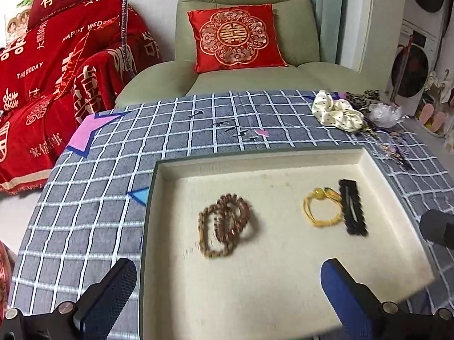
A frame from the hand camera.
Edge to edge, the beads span 5 cm.
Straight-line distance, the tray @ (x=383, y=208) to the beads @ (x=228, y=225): 21 cm.
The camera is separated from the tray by 24 cm.
